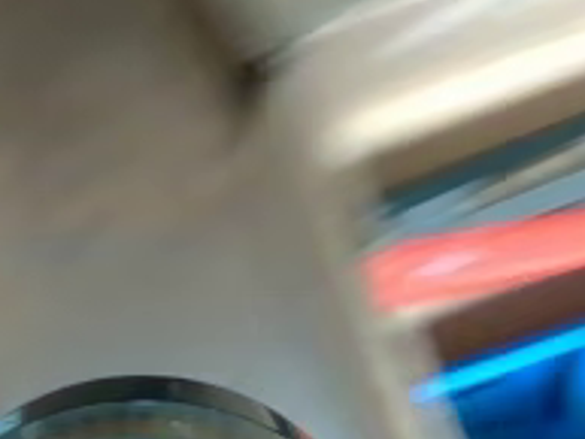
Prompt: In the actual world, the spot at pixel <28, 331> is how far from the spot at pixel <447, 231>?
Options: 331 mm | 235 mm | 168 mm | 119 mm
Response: 119 mm

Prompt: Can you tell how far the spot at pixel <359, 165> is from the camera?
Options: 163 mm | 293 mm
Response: 293 mm

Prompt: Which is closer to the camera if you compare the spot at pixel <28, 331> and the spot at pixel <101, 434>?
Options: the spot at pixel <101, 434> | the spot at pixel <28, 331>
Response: the spot at pixel <101, 434>

